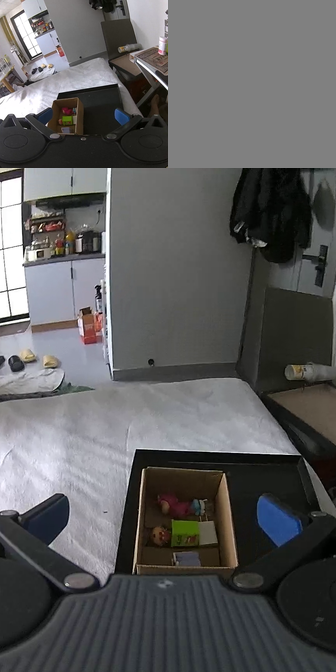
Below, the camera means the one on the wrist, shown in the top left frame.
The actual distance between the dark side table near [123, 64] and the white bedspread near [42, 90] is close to 717 millimetres.
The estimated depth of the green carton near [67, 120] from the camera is 431 millimetres.
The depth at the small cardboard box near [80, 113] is 433 millimetres.
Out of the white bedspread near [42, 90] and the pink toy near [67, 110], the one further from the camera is the white bedspread.
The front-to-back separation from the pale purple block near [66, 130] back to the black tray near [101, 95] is 150 millimetres.
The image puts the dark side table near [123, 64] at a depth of 733 millimetres.
